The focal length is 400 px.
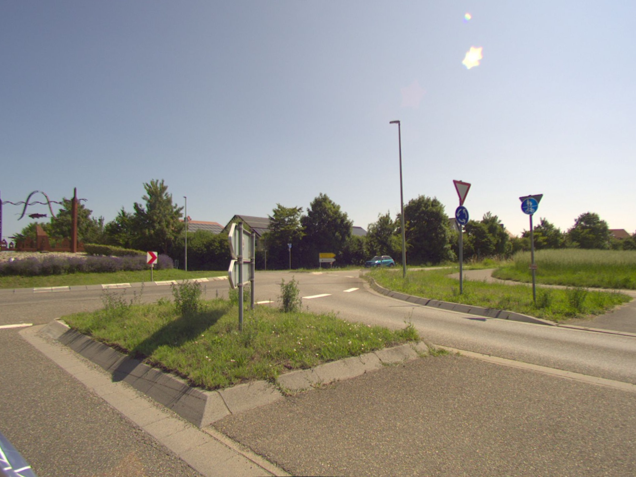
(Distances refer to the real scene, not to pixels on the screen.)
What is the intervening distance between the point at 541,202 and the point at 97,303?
11.5m

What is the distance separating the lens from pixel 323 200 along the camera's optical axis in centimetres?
4967

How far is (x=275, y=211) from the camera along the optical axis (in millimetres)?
48280

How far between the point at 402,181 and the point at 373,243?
110 ft

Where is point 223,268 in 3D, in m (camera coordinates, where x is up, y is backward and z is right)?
(-3.51, -47.53, -11.34)

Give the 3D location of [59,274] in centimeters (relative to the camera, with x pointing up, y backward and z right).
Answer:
(-146, -1621, -1080)

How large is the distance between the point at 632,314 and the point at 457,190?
510cm

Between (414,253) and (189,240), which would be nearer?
(189,240)

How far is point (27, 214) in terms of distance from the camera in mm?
21640

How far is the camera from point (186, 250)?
4798cm

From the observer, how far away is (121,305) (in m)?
9.75

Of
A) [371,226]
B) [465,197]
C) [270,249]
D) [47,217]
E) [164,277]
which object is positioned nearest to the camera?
[465,197]

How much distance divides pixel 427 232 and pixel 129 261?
49.2 meters

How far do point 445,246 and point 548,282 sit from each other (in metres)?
42.1

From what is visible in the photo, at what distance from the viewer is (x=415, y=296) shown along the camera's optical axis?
484 inches

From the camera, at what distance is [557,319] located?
8.74 m

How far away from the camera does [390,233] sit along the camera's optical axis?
184 feet

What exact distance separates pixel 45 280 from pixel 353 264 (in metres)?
39.4

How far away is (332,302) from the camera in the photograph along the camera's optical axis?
37.0 ft

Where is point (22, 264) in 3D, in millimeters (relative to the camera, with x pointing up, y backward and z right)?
(-1020, -15558, -11872)

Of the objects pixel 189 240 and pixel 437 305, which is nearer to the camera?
pixel 437 305

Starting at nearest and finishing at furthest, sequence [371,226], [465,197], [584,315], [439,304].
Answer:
[584,315], [439,304], [465,197], [371,226]

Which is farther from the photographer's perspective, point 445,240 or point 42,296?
point 445,240
